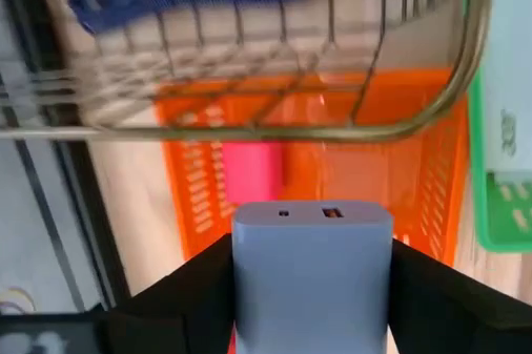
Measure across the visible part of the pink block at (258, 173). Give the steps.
Real size ~ 3.8 cm
Edges: (223, 173), (283, 173)
Apparent size = 283 - 223 = 60 px
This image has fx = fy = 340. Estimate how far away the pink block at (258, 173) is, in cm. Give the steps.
Depth = focal length * real size / apparent size = 340 * 3.8 / 60 = 21.5 cm
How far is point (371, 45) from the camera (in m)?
0.189
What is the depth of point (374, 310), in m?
0.084
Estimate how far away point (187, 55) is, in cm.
22.4
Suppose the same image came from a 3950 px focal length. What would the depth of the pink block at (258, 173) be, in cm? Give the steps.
Depth = focal length * real size / apparent size = 3950 * 3.8 / 60 = 250.2 cm
